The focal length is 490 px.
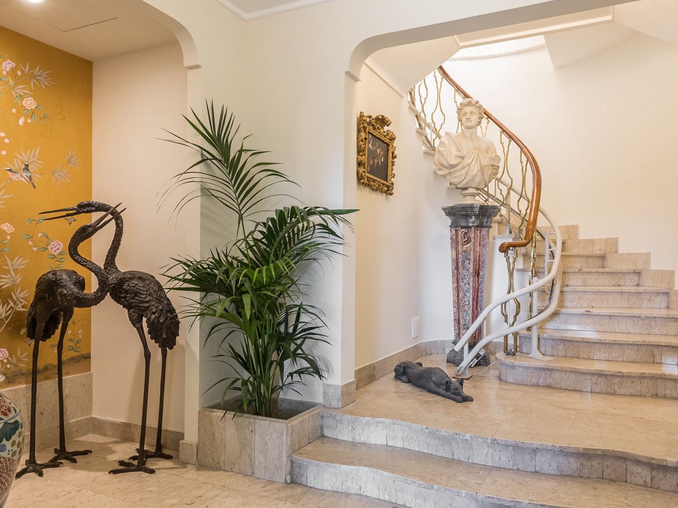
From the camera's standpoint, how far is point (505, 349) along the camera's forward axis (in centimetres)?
413

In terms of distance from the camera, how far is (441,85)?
533 cm

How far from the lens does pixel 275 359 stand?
2997 mm

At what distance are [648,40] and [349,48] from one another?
341 centimetres

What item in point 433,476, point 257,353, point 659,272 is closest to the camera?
point 433,476

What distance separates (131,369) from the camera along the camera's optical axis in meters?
3.58

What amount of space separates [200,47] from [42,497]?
105 inches

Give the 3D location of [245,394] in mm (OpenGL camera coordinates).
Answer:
(-538, -827, -2937)

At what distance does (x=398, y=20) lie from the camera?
2949mm

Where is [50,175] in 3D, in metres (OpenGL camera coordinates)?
(-1.96, 0.54, -3.57)

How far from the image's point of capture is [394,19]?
2965mm

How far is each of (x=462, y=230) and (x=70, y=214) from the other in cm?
288

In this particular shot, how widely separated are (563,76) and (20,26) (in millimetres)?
4874

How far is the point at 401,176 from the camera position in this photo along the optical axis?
4.49m

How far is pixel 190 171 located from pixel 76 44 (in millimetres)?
1314

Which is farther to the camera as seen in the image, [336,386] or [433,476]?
[336,386]

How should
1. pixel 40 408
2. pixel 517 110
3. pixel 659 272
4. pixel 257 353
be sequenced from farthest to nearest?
pixel 517 110 → pixel 659 272 → pixel 40 408 → pixel 257 353

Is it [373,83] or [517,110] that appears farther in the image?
[517,110]

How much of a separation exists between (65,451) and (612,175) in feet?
17.2

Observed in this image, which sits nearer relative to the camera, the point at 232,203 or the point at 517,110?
the point at 232,203

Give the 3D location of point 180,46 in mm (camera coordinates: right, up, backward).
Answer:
(-1033, 1376, -3388)

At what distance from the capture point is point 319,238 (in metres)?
3.18

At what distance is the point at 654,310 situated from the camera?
156 inches
